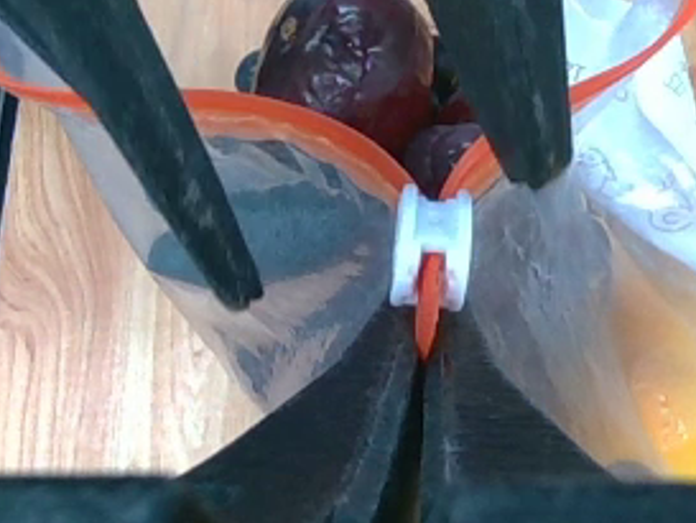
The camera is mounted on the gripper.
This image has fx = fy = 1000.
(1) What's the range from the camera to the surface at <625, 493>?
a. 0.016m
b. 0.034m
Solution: b
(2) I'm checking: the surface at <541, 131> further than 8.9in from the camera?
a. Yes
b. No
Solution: b
